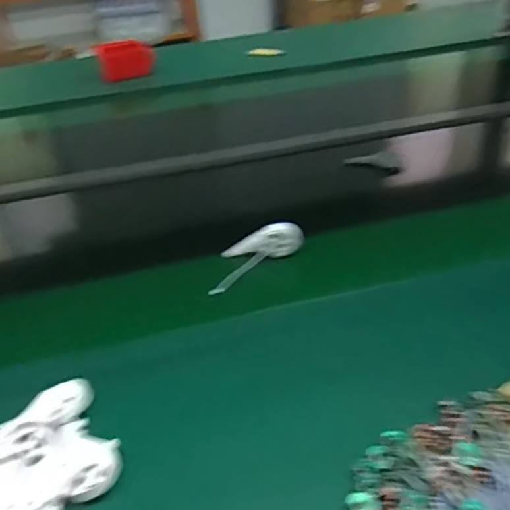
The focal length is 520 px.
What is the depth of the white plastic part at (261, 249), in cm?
68.6
